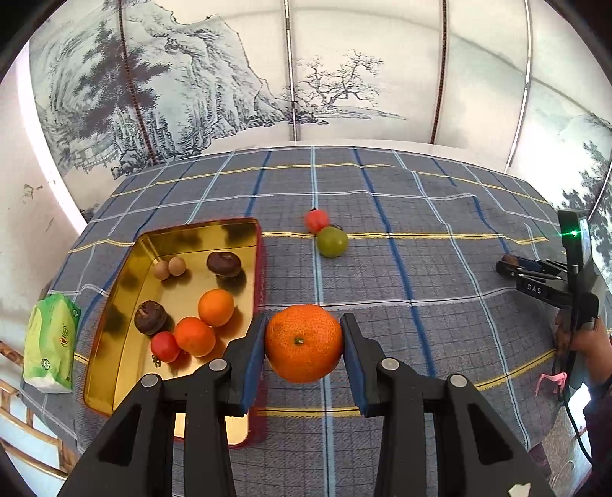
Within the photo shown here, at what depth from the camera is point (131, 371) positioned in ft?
0.604

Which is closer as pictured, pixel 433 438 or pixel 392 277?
pixel 433 438

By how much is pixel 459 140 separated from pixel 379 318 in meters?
0.843

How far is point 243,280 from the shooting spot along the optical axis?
0.268m

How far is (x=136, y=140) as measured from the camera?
56.5 cm

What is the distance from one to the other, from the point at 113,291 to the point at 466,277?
0.431m

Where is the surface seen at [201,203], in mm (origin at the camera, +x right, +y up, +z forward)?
(-186, 102, 390)

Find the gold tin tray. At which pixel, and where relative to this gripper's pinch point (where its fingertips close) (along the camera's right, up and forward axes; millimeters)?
(115, 337), offset (-212, -52, 59)

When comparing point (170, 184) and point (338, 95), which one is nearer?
point (170, 184)

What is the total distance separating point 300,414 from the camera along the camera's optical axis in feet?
0.550

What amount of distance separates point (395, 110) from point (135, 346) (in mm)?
870

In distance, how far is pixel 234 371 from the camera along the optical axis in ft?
0.239

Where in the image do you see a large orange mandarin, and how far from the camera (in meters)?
[304, 344], 0.094 meters

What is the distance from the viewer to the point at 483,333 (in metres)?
0.199

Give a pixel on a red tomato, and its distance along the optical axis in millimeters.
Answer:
(165, 346), 184 millimeters

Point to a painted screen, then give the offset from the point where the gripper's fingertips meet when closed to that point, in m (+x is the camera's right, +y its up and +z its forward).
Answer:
(230, 77), offset (-0.216, 0.567, 0.377)

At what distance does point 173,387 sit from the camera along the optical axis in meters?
0.064

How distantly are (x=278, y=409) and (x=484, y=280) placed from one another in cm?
29.2

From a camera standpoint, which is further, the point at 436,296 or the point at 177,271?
the point at 177,271

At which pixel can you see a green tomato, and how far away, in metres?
[332, 241], 0.269 metres

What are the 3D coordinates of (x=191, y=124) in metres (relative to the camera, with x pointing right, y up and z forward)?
(-0.356, 0.426, 0.590)

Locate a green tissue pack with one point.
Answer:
(52,340)

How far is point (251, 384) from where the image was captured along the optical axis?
2.89 inches
